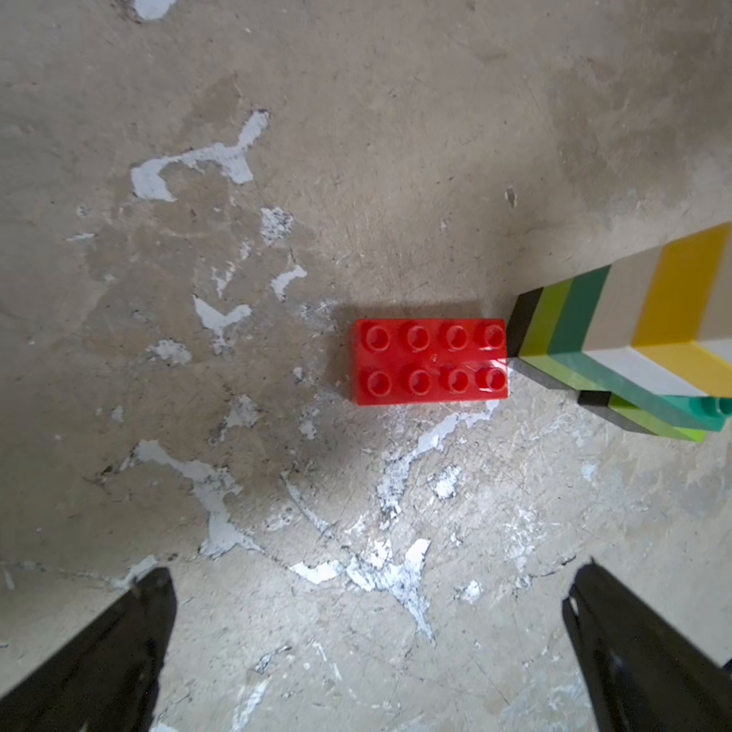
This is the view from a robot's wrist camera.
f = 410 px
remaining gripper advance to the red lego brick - 3.3 in
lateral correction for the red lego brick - right
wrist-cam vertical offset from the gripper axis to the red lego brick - up by 0.5 in
